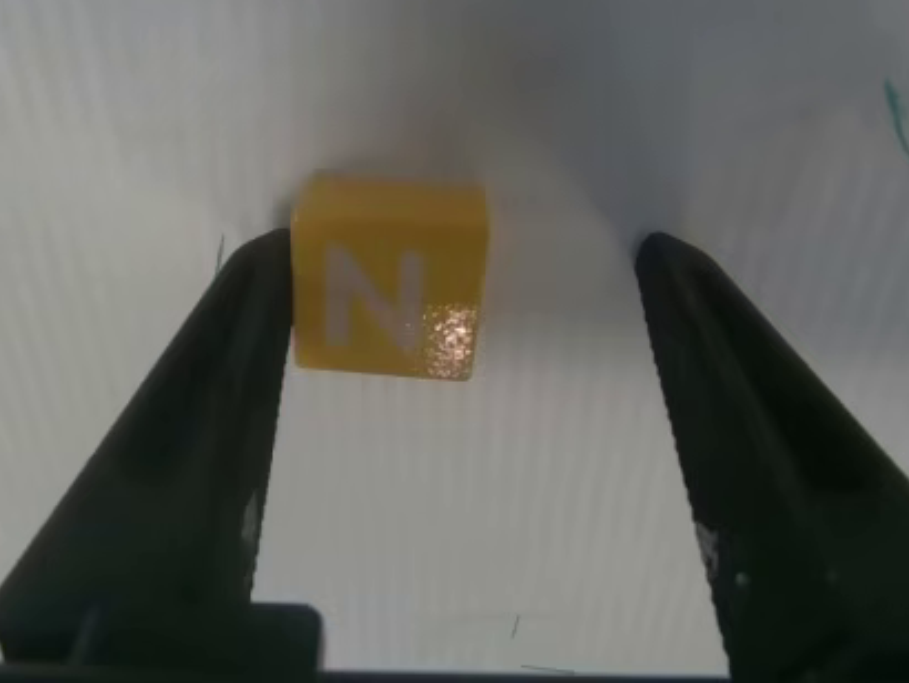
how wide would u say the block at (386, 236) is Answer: Looks like 32 millimeters.
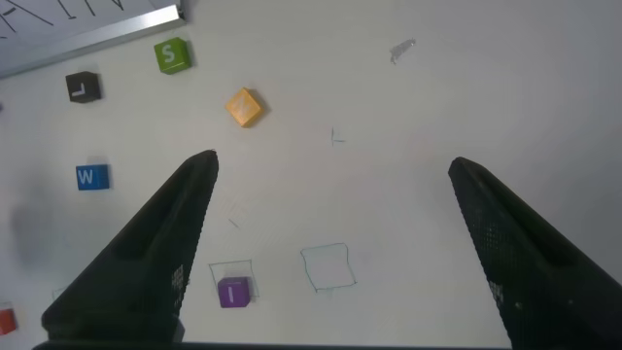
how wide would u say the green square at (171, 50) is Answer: Looks like 32 millimeters.
